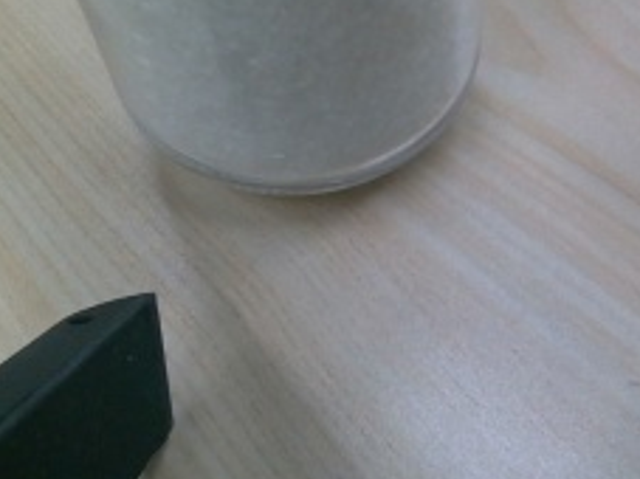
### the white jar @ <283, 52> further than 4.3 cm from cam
Yep

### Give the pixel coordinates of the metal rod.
I can't spot any metal rod.

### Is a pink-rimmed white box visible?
Nope

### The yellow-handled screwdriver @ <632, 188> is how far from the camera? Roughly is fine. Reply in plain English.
This photo doesn't show any yellow-handled screwdriver.

